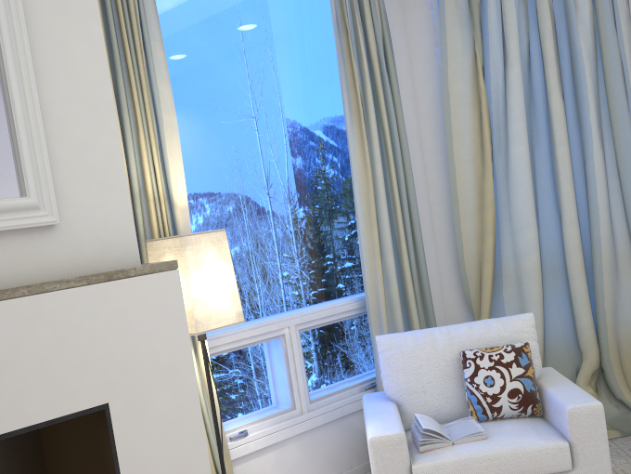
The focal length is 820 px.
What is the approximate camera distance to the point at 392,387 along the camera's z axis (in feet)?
10.3

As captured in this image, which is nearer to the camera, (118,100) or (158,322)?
(158,322)

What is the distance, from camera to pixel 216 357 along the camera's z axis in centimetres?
311

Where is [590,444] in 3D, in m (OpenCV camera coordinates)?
(0.92, 0.69, 2.68)

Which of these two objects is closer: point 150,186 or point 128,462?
point 128,462

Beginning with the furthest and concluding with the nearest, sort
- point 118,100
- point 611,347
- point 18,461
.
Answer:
point 611,347 → point 118,100 → point 18,461

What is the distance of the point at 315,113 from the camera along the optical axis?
366 centimetres

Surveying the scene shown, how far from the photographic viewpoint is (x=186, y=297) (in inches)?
103

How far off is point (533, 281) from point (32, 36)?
99.5 inches

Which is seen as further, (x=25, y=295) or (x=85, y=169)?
(x=85, y=169)

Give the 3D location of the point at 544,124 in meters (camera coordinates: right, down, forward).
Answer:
(1.10, -0.54, 3.92)

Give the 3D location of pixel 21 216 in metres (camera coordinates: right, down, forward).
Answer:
(-0.78, -0.05, 2.21)

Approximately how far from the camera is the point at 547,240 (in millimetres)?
3942

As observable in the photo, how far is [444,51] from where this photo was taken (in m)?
3.93

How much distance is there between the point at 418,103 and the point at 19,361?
250 cm

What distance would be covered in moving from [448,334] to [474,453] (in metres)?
0.58

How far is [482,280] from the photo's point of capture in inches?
155

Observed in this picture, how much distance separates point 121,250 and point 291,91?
4.62ft

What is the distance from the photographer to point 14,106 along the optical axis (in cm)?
221

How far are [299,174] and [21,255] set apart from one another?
155 cm

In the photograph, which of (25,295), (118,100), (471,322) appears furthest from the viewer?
(471,322)

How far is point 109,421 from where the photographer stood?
2.24 m

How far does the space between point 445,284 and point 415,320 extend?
0.41 meters
